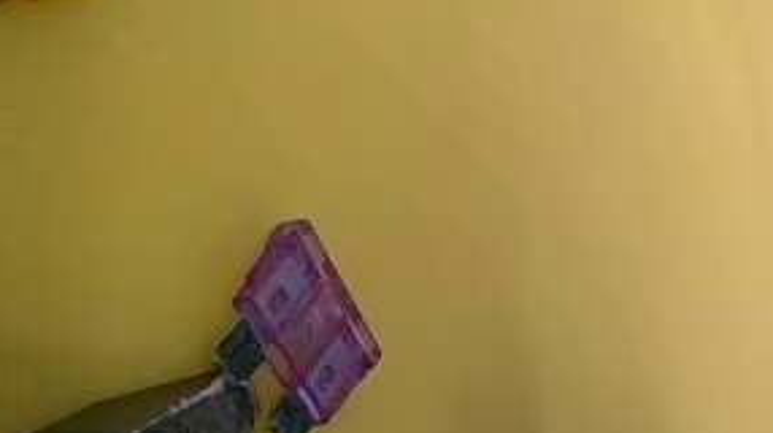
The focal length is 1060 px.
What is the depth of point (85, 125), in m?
0.093
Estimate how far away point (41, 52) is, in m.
0.090
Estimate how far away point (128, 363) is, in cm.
9.1
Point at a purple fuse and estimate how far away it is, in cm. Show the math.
Location: (312, 326)
Endpoints: (250, 270), (343, 403)
Size in the image = √((343 - 250)² + (403 - 270)²) = 162 px
Actual size ≈ 1.7 cm
Depth = focal length · actual size / size in the image = 1060 · 1.7 / 162 = 11.1 cm
